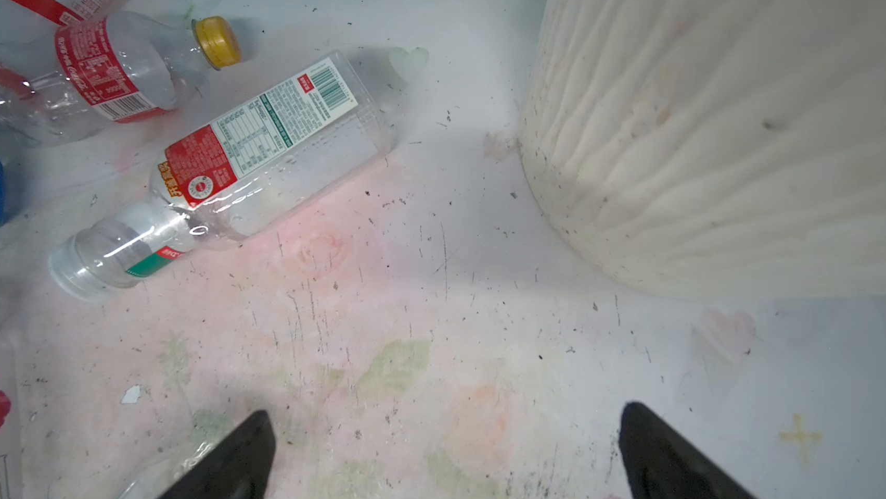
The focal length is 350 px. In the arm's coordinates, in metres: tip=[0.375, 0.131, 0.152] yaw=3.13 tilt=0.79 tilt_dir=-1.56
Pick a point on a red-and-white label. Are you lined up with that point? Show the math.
Red-and-white label: at (86, 55)
Spot straight below the gripper: (445, 378)
Gap right in the picture: about -0.234 m
Gap up in the picture: about 0.181 m
Picture right, in the arm's axes = (cos(yaw), sin(yaw)) = (cos(3.13), sin(3.13)) = (-1.000, 0.012)
Picture up, in the arm's axes = (-sin(yaw), cos(yaw)) = (-0.012, -1.000)
Move = gap right * picture right + gap up * picture up = -0.234 * (-1.000, 0.012) + 0.181 * (-0.012, -1.000) = (0.232, -0.184) m
New position = tip + move = (0.375, 0.131) + (0.232, -0.184) = (0.607, -0.053) m
Length of the move = sqrt(0.232^2 + (-0.184)^2) = 0.296 m
Lined up (within 0.02 m)? 0.296 >= 0.02, so no
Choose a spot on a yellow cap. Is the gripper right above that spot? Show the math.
Yellow cap: at (214, 34)
Spot straight below the gripper: (445, 378)
Gap right in the picture: about -0.170 m
Gap up in the picture: about 0.216 m
Picture right, in the arm's axes = (cos(yaw), sin(yaw)) = (cos(3.13), sin(3.13)) = (-1.000, 0.012)
Picture up, in the arm's axes = (-sin(yaw), cos(yaw)) = (-0.012, -1.000)
Move = gap right * picture right + gap up * picture up = -0.170 * (-1.000, 0.012) + 0.216 * (-0.012, -1.000) = (0.167, -0.218) m
New position = tip + move = (0.375, 0.131) + (0.167, -0.218) = (0.542, -0.087) m
Length of the move = sqrt(0.167^2 + (-0.218)^2) = 0.275 m
Lined up (within 0.02 m)? 0.275 >= 0.02, so no
